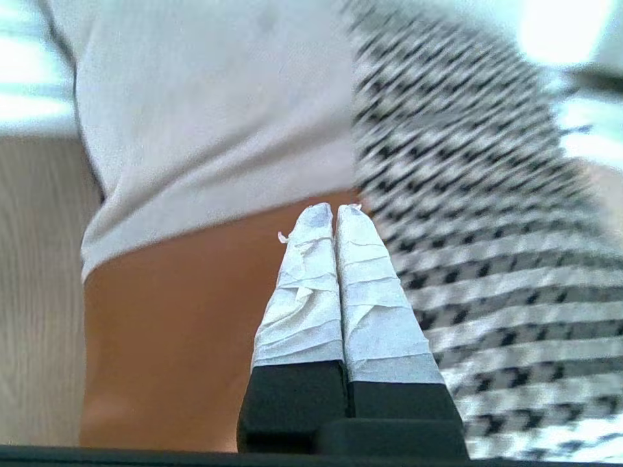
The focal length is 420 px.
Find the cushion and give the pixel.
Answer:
(490, 273)

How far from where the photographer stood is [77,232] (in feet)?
1.345

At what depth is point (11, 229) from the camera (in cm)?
38.4

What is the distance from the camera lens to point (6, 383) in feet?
1.441

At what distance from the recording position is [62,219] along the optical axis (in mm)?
399

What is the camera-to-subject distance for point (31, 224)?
0.389 metres

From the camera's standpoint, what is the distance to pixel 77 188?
0.391m

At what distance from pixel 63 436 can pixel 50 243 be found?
0.854 ft

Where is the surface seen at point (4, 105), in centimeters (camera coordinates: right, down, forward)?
(-22.2, -9.3, 29.3)

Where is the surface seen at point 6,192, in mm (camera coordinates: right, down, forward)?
(-278, -37, 368)

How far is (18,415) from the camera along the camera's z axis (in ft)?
1.504

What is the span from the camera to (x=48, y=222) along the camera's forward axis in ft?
1.295
